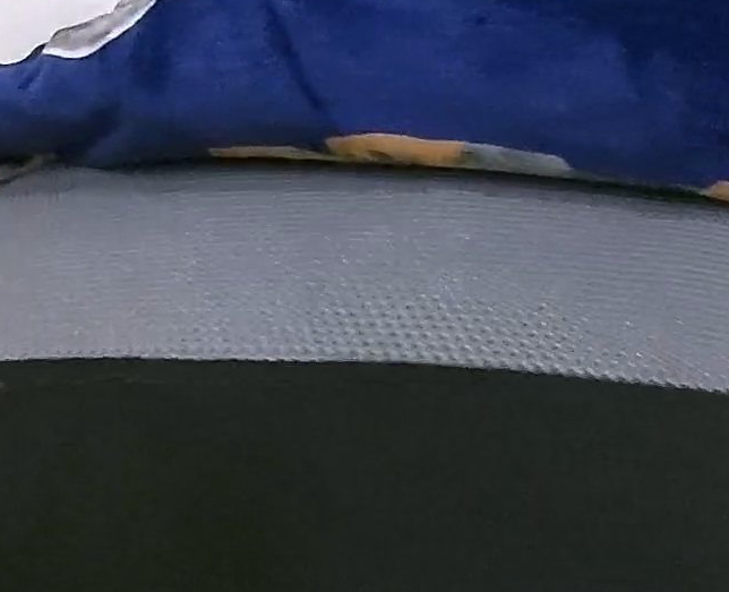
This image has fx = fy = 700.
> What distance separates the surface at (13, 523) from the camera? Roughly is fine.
The camera is 0.19 m from the surface at (13, 523).
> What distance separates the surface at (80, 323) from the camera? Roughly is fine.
The camera is 0.28 m from the surface at (80, 323).
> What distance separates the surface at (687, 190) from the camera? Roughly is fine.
The camera is 0.30 m from the surface at (687, 190).
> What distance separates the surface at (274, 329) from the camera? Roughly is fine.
The camera is 0.26 m from the surface at (274, 329).
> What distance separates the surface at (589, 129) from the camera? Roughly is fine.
The camera is 0.29 m from the surface at (589, 129).
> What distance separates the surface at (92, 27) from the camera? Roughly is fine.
The camera is 0.35 m from the surface at (92, 27).
